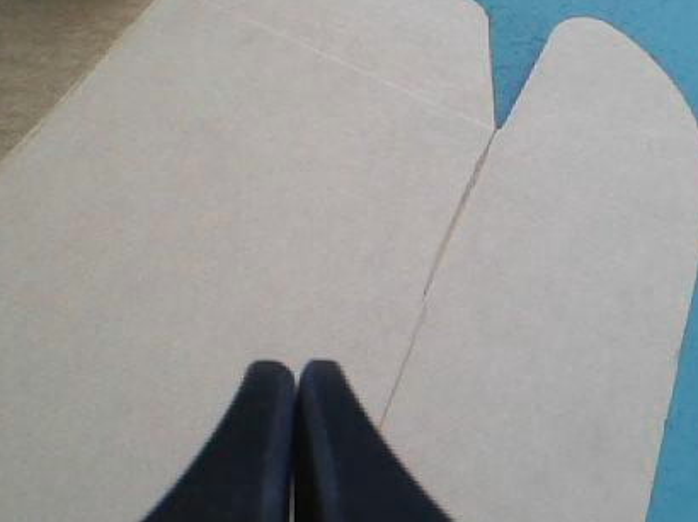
* **point (x=274, y=79) depth (from camera):** 421 millimeters
* **camera distance difference point (x=433, y=39) vs point (x=467, y=226):** 69 millimeters
* **more remote of point (x=414, y=437) and point (x=663, y=155):** point (x=663, y=155)
* **point (x=237, y=177) camera depth:** 381 millimeters
